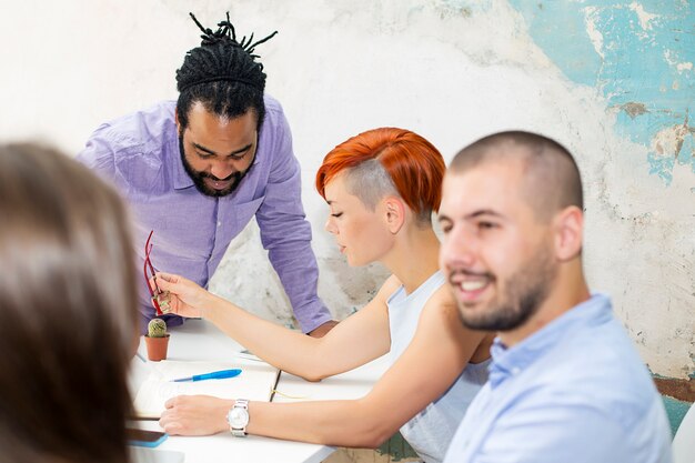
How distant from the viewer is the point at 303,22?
2.81m

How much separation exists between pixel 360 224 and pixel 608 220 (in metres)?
1.01

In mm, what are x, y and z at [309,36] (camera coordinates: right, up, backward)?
(-131, 668, -2807)

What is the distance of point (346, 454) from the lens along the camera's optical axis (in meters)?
3.02

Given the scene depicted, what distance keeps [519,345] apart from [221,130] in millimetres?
1180

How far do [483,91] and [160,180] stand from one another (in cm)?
107

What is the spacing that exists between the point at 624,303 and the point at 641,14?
35.3 inches

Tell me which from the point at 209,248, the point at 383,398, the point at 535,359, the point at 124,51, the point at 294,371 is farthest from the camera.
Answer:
the point at 124,51

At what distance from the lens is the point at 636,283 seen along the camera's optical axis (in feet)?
8.47

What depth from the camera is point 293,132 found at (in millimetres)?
2867

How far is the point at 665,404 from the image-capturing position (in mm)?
2617

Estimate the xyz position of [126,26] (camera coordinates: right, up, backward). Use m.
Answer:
(-0.80, 0.74, -2.97)

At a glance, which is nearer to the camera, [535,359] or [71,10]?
[535,359]

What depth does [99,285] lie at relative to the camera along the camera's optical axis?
2.22 feet

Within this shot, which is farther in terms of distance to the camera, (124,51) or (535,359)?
(124,51)

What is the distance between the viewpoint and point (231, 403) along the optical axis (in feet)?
5.60

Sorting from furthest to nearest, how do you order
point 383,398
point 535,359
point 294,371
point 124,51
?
point 124,51, point 294,371, point 383,398, point 535,359

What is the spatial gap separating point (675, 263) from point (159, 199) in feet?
5.19

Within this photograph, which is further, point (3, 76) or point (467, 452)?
point (3, 76)

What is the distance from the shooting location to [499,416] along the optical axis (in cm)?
123

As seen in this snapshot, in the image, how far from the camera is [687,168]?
2.51 m

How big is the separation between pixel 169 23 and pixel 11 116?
29.0 inches

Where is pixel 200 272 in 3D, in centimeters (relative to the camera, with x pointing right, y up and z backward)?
(-46, -13, -255)
